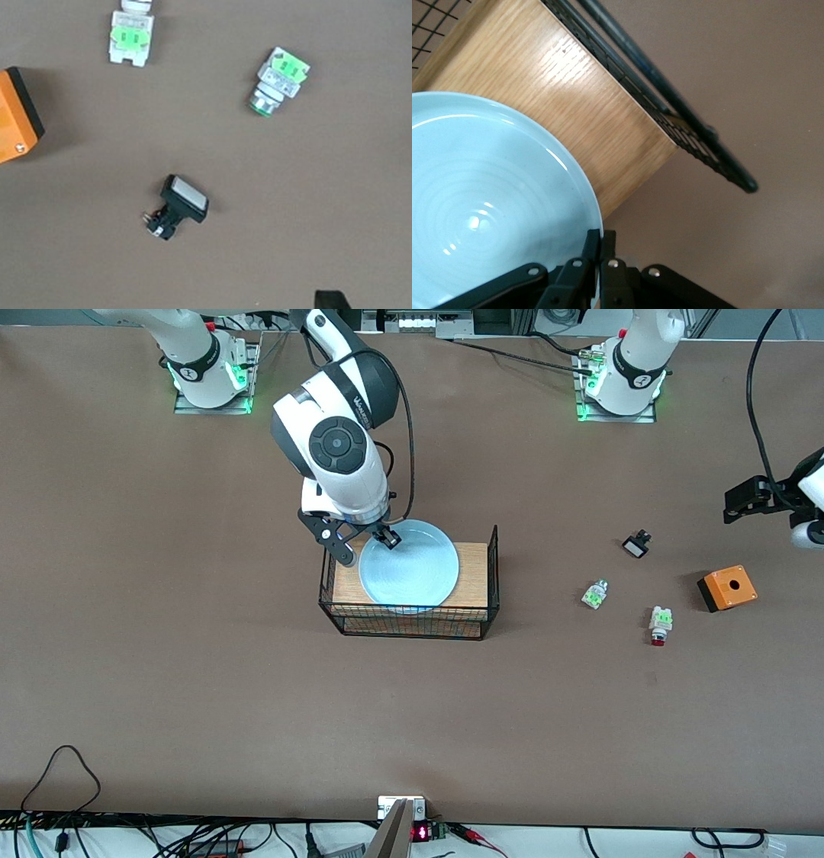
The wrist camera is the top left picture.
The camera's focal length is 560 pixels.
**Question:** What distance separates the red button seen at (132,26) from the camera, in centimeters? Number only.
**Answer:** 50.3

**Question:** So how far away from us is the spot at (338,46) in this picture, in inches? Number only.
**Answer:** 21.3

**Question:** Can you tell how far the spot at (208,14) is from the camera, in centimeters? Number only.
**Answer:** 52.8

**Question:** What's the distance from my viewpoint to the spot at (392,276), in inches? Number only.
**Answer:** 24.5

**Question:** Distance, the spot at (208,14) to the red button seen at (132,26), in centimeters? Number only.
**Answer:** 7.6

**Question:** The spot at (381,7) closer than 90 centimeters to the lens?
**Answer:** Yep.

